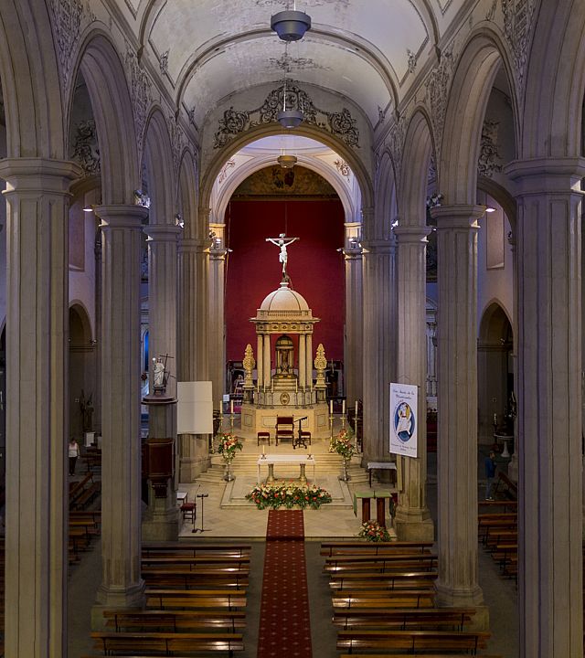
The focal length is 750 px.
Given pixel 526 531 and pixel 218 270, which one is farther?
pixel 218 270

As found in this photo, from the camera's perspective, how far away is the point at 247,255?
99.8ft

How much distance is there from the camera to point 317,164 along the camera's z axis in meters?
25.8

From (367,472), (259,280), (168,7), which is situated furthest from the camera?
(259,280)

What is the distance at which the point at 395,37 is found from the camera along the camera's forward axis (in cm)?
1313

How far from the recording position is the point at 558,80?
7180 mm

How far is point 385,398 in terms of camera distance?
58.8 feet

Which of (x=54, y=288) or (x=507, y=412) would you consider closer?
(x=54, y=288)

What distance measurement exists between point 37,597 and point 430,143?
10.1m

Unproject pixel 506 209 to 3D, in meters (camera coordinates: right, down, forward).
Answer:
(5.14, -2.86, 17.91)

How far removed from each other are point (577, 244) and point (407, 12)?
637cm

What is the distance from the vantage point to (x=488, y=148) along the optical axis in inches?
680

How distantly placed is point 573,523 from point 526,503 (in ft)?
1.53

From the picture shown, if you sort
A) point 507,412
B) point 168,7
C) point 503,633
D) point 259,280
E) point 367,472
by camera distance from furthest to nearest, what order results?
point 259,280
point 507,412
point 367,472
point 168,7
point 503,633

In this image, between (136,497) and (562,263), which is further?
(136,497)

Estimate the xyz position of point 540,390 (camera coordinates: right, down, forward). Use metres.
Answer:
(2.42, 0.60, 7.27)

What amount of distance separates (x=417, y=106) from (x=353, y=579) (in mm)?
7840

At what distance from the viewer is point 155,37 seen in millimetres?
12266

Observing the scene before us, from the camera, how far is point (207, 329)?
2005 centimetres

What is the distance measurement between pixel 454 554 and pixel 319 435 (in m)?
12.3

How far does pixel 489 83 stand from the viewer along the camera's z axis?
10133mm

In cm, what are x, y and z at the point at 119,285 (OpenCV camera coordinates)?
(-242, -61, 1045)

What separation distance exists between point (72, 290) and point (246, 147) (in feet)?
25.4
